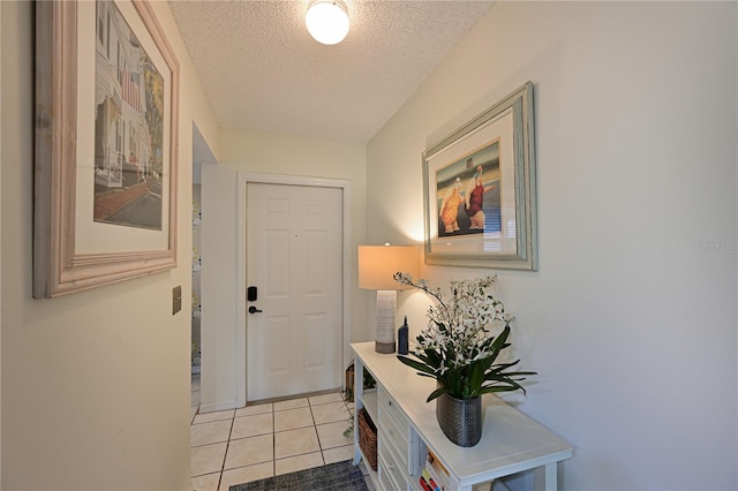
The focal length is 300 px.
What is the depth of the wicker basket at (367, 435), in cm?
167.7
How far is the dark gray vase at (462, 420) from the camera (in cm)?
93.4
